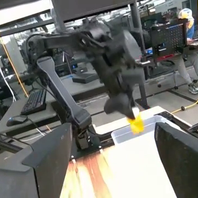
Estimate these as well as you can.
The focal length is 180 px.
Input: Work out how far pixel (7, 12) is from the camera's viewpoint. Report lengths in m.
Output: 3.00 m
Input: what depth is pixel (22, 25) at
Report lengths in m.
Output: 3.18 m
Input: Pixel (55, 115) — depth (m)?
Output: 0.98 m
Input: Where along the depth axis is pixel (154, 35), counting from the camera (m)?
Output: 2.10 m
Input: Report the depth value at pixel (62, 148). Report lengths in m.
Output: 0.08 m
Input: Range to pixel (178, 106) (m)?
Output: 2.59 m
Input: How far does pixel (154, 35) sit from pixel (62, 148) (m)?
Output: 2.27 m
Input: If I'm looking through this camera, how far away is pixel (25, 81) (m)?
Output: 3.50 m
